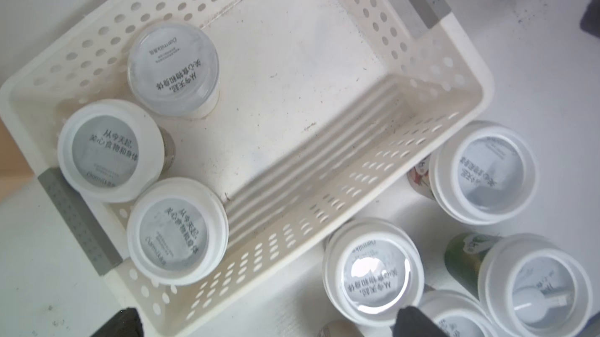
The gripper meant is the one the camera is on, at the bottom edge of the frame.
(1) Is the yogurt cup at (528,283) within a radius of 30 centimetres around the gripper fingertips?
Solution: yes
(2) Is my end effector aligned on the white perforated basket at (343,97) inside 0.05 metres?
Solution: no
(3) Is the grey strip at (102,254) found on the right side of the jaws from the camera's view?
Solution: no
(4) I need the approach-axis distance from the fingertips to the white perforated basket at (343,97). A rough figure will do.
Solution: 8 inches
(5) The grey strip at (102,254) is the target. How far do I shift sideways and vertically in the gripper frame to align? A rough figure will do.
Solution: left 5 inches / down 2 inches
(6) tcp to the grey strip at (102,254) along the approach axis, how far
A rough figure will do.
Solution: 3 inches
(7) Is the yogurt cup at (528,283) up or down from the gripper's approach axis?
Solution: down
